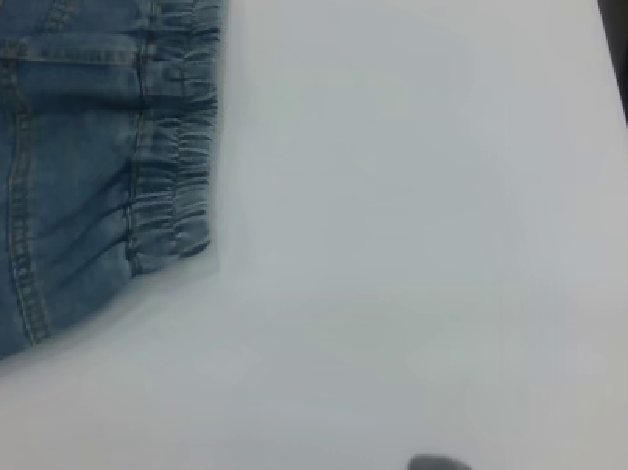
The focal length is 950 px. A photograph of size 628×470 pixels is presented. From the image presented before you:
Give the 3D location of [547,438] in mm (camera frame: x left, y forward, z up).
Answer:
(-102, 420, -89)

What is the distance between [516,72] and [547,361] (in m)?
0.181

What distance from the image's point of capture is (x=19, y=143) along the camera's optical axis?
0.501 m

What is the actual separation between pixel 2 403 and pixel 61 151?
0.463ft

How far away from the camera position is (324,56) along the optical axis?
1.796 feet

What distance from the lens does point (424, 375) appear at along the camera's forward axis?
1.425ft

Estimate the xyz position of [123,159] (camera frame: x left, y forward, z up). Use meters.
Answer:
(0.098, 0.488, 0.039)

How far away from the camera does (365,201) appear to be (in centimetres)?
49.0

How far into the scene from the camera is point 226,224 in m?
0.479

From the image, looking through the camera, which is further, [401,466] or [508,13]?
[508,13]

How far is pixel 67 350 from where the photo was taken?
0.436m

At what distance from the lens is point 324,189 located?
0.494 meters

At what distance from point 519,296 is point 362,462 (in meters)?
0.115

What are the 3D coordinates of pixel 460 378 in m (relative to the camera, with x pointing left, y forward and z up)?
(-0.067, 0.434, -0.066)

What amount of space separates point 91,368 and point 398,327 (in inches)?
5.69

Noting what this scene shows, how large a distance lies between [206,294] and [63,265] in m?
0.070

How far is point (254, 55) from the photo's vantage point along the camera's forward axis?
546 mm

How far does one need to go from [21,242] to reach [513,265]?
9.49 inches

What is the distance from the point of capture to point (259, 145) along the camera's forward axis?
509 millimetres
